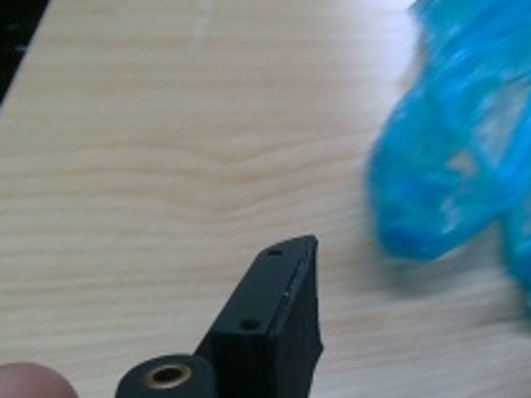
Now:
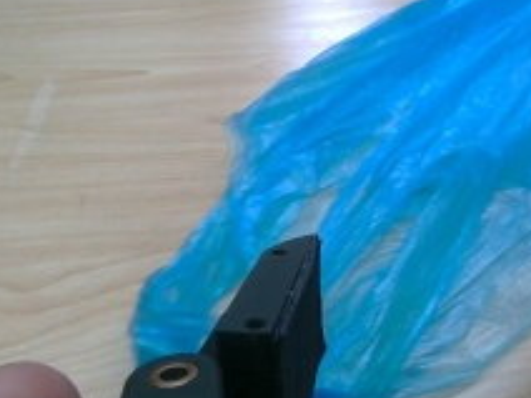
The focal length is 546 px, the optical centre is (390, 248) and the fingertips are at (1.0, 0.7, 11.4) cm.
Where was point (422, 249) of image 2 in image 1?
out of view
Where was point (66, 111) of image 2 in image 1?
[233, 0]
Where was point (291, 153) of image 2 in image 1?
[481, 41]
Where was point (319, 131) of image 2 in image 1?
[505, 21]
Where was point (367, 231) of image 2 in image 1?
out of view
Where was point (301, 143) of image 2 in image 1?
[490, 32]
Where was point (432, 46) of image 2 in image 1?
out of view
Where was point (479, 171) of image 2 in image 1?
out of view
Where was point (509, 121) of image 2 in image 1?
out of view
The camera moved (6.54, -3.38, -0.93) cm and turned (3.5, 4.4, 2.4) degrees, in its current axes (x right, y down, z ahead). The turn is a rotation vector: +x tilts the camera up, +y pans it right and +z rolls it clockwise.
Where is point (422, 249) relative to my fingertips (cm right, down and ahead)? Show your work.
Match in image 1: out of view, so can't triangulate
Estimated depth: about 23.7 cm
Right of the camera = (x - centre x) * depth / focal length = (422 - 390) * 23.7 / 546 = 1.4 cm
Down from the camera = (y - centre y) * depth / focal length = (249 - 248) * 23.7 / 546 = 0.0 cm
Offset = (right, down, depth) - fingertips = (1.4, 0.0, 23.7) - (1.0, 0.7, 11.4) = (0.4, -0.7, 12.3) cm
Between the fingers? no
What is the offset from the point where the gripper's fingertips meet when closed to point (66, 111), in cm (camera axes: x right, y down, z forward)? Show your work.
Match in image 1: (233, 0)
Lens distortion: small
With the camera's turn undone = (233, 0) rotated by (-3.5, -4.4, -2.4) degrees = (181, 41)
Shift in x = 181 - 66 = 115 px
Pixels from centre = 181 - 390 = -209 px
Depth = (focal length * move right - pixels from centre * move ahead) / shift = (546 * 6.54 - (-209) * (-0.93)) / 115 = (3570.84 - 194.37) / 115 = 3376.47 / 115 = 29.4 cm
Right of the camera: about -17.6 cm
Down from the camera: about -7.5 cm
Offset = (right, down, depth) - fingertips = (-17.6, -7.5, 29.4) - (1.0, 0.7, 11.4) = (-18.6, -8.2, 18.0) cm
Between the fingers? no
